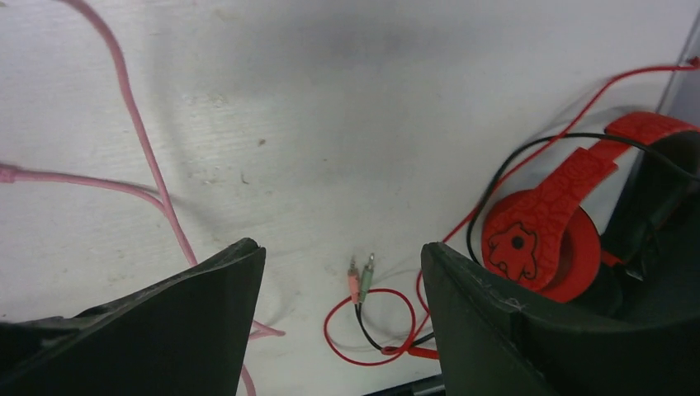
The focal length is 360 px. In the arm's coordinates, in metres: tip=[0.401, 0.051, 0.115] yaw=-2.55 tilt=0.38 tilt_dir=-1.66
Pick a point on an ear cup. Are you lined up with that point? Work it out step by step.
Ear cup: at (579, 251)
Where the gripper would land: (304, 142)
Offset right in the image ≈ 0.172 m
Offset up in the image ≈ -0.064 m
Image right, in the arm's axes = (cos(yaw), sin(yaw)) = (cos(-2.55), sin(-2.55)) = (-0.830, -0.558)
Image up, in the arm's axes = (-sin(yaw), cos(yaw)) = (0.558, -0.830)
Move = offset right × image right + offset up × image up = 0.172 × (-0.830, -0.558) + (-0.064) × (0.558, -0.830) = (-0.178, -0.043) m
New position = tip + move = (0.401, 0.051) + (-0.178, -0.043) = (0.223, 0.008) m
Distance to move = √((-0.178)² + (-0.043)²) = 0.183 m
Lined up (within 0.02 m)? 0.183 ≥ 0.02, so no
